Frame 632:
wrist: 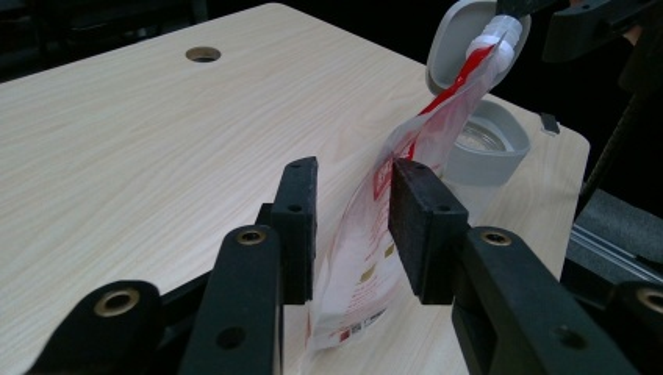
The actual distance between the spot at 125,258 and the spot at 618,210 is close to 68 inches.
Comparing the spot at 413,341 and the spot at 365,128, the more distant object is the spot at 365,128.
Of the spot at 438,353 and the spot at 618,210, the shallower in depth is the spot at 438,353.
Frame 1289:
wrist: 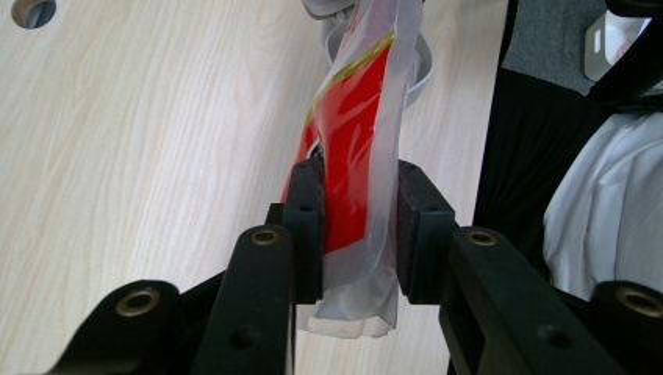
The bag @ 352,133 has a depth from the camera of 4 inches.
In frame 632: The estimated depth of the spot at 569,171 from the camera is 17 inches.
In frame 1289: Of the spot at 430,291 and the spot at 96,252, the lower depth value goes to the spot at 430,291.
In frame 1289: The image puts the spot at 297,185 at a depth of 4 inches.
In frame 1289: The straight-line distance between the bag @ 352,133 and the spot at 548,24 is 49 inches.
